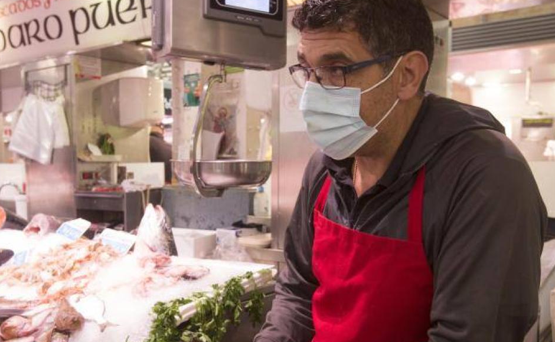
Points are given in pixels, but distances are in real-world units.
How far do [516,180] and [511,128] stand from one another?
8.95 meters

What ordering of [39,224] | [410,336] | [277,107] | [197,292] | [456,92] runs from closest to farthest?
[410,336]
[197,292]
[39,224]
[277,107]
[456,92]

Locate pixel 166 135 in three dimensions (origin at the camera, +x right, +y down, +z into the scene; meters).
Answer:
(-1.48, -0.47, 6.97)

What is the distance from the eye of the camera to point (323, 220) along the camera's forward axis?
148 centimetres

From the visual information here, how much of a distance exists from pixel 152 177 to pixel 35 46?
5.70ft

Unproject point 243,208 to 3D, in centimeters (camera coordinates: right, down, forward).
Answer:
(-25, 28, 393)

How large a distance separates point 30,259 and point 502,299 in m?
1.88

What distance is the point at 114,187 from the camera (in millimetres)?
4795

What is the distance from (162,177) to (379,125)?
13.5ft

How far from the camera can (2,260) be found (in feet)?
7.14

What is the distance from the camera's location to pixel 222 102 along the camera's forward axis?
3916 mm

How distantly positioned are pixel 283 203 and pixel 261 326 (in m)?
1.12

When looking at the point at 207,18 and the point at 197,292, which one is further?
the point at 207,18

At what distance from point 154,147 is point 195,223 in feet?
6.43

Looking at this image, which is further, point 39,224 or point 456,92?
point 456,92

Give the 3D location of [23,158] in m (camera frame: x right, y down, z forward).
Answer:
(-2.53, -0.13, 5.16)

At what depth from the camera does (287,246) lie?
1.70 meters

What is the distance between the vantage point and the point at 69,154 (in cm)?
476

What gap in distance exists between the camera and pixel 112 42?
14.8 ft

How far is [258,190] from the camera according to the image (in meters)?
3.95

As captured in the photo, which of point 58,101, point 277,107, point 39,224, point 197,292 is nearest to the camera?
point 197,292

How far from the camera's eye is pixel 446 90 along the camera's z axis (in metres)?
3.25
